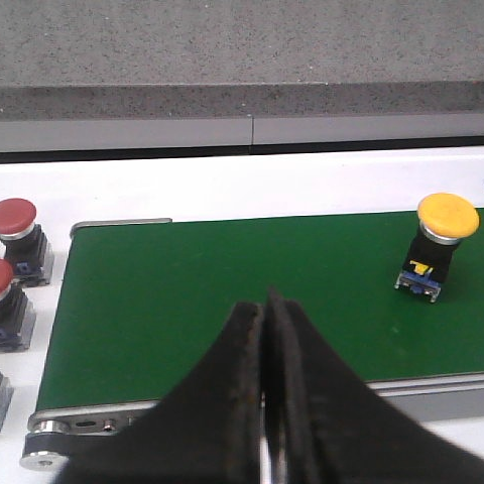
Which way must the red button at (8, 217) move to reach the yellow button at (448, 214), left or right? right
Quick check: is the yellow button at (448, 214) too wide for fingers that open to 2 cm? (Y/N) Y
